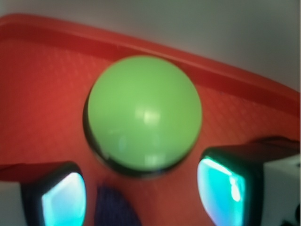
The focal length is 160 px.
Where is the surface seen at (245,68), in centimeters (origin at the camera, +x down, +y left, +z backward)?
(-4.1, -9.0, -13.1)

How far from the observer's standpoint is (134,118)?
0.291 ft

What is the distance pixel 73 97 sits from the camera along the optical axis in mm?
125

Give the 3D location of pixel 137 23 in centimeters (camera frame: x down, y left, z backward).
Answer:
(-7.3, 0.4, -12.2)

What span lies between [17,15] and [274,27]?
0.213 metres

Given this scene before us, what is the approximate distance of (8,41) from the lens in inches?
5.20

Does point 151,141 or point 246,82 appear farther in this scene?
point 246,82

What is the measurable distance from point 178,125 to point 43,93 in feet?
0.364

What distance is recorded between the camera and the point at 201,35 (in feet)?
0.389

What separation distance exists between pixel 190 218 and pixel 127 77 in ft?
0.362

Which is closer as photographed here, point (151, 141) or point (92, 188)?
point (151, 141)

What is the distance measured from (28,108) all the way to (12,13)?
9.6 cm

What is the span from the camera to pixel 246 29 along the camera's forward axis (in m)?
0.105

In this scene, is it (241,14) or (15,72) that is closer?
(241,14)

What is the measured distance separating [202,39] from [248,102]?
2.84 inches

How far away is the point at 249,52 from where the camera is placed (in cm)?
11.9

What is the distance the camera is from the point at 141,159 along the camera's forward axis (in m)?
0.086

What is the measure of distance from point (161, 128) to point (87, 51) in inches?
3.87

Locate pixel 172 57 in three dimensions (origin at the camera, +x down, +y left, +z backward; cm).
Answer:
(-4.9, -2.5, -12.9)

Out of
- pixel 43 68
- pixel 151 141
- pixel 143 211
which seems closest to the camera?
pixel 151 141

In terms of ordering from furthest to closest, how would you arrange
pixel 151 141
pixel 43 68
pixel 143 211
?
pixel 43 68 → pixel 143 211 → pixel 151 141

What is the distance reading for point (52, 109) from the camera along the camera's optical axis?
0.122 m

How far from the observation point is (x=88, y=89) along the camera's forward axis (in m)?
0.128
